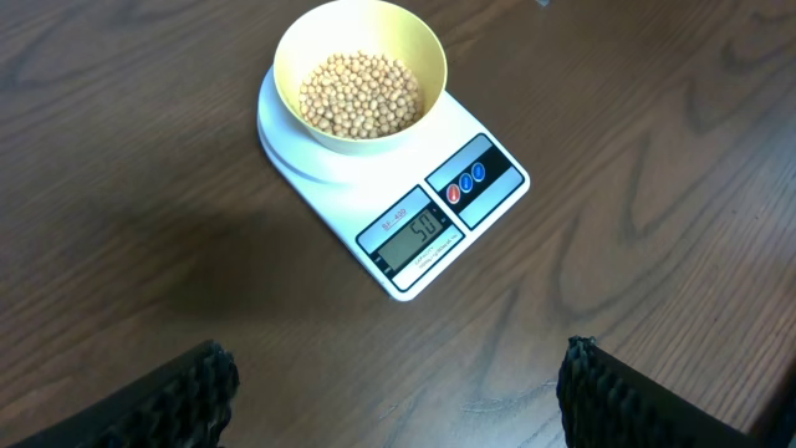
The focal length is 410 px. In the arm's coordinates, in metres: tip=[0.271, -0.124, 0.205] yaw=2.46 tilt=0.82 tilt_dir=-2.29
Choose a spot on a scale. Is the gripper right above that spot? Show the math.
Scale: at (407, 200)
Spot straight below the gripper: (384, 374)
Gap right in the image: about 0.014 m
Gap up in the image: about 0.129 m
Image right, in the arm's axes = (cos(yaw), sin(yaw)) = (cos(2.46), sin(2.46)) = (-0.777, 0.630)
Image up, in the arm's axes = (-sin(yaw), cos(yaw)) = (-0.630, -0.777)
Move = gap right * image right + gap up * image up = 0.014 * (-0.777, 0.630) + 0.129 * (-0.630, -0.777) = (-0.092, -0.091) m
New position = tip + move = (0.271, -0.124) + (-0.092, -0.091) = (0.179, -0.215) m
Length of the move = sqrt((-0.092)^2 + (-0.091)^2) = 0.129 m
Lined up (within 0.02 m)? 0.129 >= 0.02, so no
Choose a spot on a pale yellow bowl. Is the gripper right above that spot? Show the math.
Pale yellow bowl: at (350, 25)
Spot straight below the gripper: (384, 374)
Gap right in the image: about -0.035 m
Gap up in the image: about 0.252 m
Image right, in the arm's axes = (cos(yaw), sin(yaw)) = (cos(2.46), sin(2.46)) = (-0.777, 0.630)
Image up, in the arm's axes = (-sin(yaw), cos(yaw)) = (-0.630, -0.777)
Move = gap right * image right + gap up * image up = -0.035 * (-0.777, 0.630) + 0.252 * (-0.630, -0.777) = (-0.132, -0.218) m
New position = tip + move = (0.271, -0.124) + (-0.132, -0.218) = (0.139, -0.342) m
Length of the move = sqrt((-0.132)^2 + (-0.218)^2) = 0.255 m
Lined up (within 0.02 m)? 0.255 >= 0.02, so no
